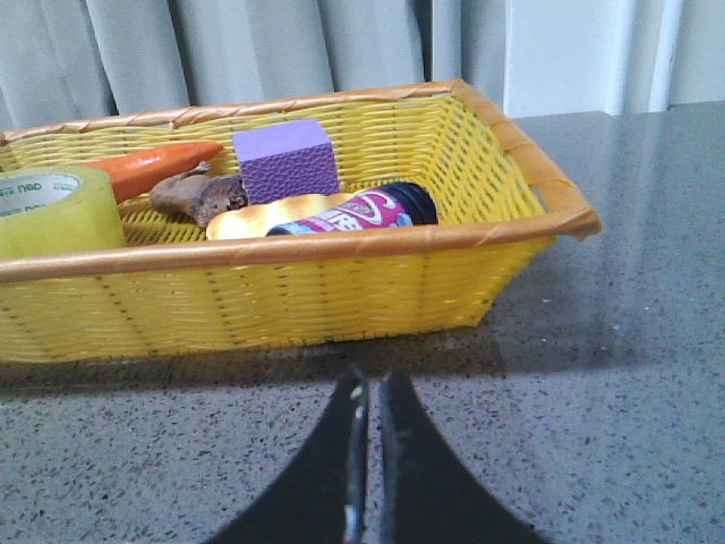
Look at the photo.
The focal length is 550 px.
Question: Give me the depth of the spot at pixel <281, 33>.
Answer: The camera is 581 mm from the spot at pixel <281, 33>.

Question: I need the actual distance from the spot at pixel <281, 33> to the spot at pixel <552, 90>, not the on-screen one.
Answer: ~303 mm

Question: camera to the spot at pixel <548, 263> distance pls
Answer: Its depth is about 327 mm.

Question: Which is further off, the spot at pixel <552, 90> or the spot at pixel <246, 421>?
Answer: The spot at pixel <552, 90> is the more distant one.

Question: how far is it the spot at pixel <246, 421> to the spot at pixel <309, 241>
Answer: Approximately 86 mm.

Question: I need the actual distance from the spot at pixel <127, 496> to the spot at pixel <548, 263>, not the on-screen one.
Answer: About 245 mm, straight-line.

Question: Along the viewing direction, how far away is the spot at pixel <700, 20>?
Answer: I'd say 585 mm.

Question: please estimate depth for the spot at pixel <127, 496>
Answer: Maybe 201 mm.

